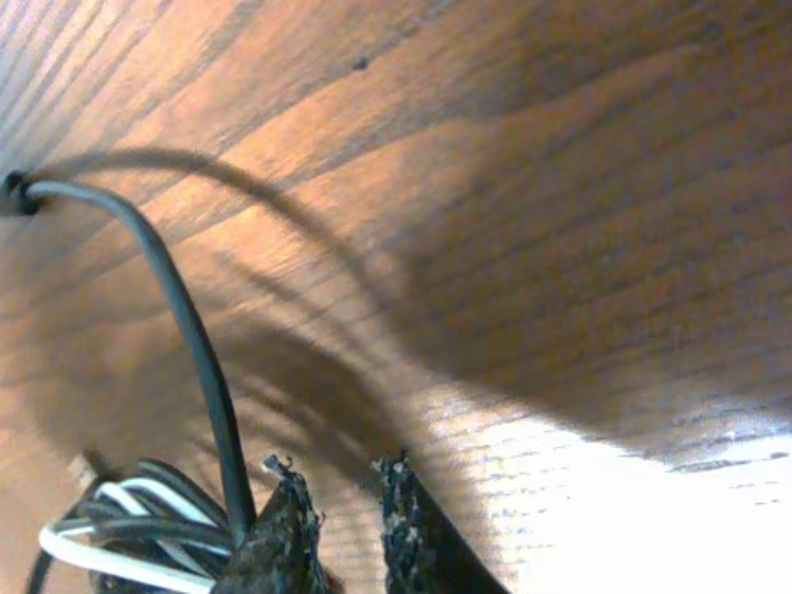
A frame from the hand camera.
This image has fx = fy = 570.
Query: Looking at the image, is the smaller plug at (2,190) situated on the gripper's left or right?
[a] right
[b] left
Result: [b]
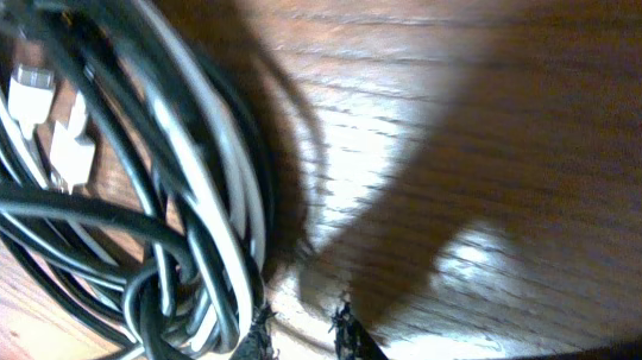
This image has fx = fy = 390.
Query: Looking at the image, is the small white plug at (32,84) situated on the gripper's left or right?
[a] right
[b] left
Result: [b]
